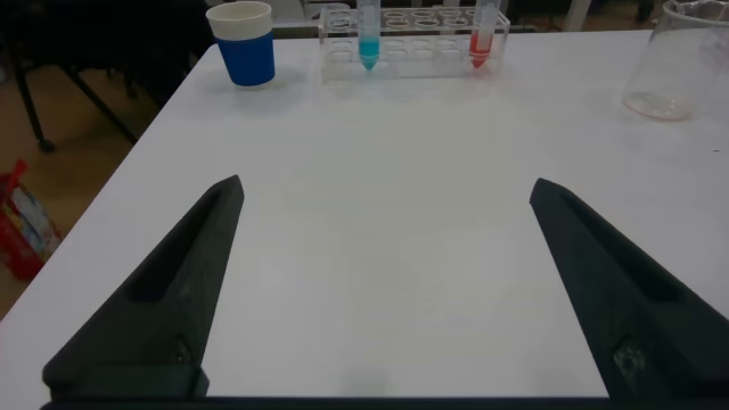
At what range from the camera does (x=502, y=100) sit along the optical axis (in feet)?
1.48

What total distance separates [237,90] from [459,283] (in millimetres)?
380

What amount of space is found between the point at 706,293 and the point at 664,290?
24.0 centimetres

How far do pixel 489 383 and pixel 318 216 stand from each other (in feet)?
0.58

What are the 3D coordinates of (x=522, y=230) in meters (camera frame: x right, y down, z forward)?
(0.132, 0.022, 0.296)

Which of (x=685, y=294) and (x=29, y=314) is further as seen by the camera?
(x=29, y=314)

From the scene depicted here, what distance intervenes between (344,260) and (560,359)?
0.505 feet

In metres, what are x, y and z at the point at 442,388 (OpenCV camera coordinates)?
(0.049, 0.107, 0.211)

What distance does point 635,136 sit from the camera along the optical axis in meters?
0.39

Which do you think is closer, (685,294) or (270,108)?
(685,294)

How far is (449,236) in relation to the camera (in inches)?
11.57

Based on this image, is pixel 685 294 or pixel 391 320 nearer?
pixel 685 294

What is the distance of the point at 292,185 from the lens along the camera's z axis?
1.131 feet

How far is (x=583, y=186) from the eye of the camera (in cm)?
33.4

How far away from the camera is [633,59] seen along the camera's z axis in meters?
0.53

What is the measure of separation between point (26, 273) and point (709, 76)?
5.137 feet

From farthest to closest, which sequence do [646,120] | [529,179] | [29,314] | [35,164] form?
[35,164] → [646,120] → [529,179] → [29,314]

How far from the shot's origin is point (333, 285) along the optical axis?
0.26 m

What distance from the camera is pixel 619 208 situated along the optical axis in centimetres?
31.3

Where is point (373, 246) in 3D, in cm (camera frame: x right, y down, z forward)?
(1.2, 3.3, 28.9)

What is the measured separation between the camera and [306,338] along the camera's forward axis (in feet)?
0.77

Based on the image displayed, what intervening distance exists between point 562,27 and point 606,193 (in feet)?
9.57

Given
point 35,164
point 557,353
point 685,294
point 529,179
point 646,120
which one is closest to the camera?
point 685,294
